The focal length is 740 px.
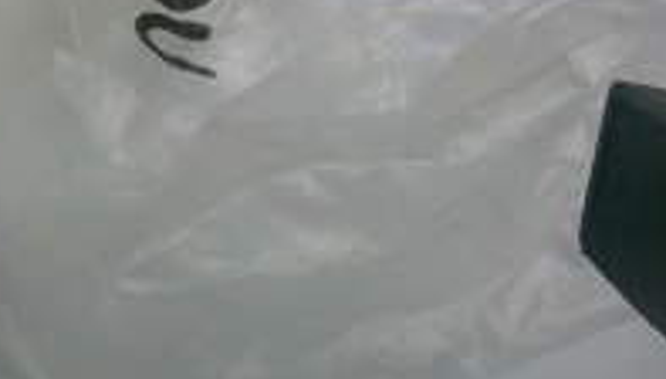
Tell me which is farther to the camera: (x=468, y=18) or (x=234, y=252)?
(x=468, y=18)

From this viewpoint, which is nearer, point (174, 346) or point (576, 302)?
point (174, 346)

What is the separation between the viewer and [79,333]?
0.438 ft

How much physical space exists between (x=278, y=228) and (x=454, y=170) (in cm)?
3.7

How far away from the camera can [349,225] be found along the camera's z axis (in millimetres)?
143

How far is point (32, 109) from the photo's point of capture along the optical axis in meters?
0.174

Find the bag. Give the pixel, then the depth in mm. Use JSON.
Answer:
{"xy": [360, 76], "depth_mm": 218}

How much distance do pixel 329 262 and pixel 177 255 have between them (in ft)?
0.096

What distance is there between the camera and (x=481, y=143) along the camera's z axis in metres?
0.150

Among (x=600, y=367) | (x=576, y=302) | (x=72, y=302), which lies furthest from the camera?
(x=600, y=367)

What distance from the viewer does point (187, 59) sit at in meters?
0.221

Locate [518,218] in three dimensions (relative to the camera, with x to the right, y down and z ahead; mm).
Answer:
(38, 6, 162)

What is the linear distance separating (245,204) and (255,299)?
19 millimetres

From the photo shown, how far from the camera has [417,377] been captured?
168 mm

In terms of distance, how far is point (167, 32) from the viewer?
22.2cm

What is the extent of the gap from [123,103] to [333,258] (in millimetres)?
86

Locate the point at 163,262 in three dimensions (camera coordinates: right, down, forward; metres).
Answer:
(-0.031, 0.013, 0.133)

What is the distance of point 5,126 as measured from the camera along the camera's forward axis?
6.56 inches
